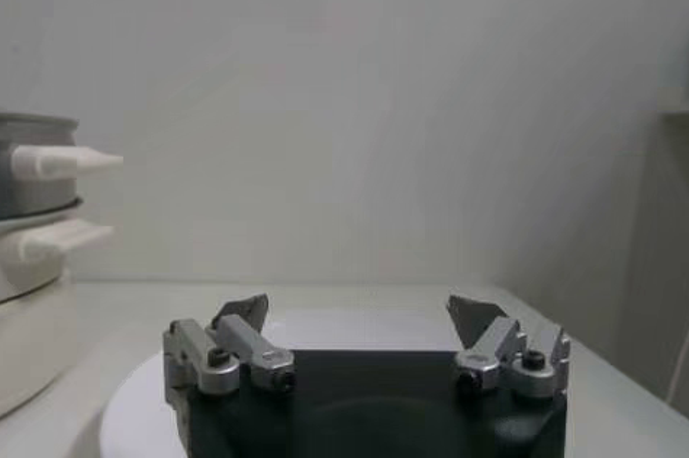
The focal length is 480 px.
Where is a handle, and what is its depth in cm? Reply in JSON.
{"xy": [31, 245], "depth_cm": 32.7}
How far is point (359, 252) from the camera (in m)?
0.72
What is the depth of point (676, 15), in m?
0.73
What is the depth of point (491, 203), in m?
0.73
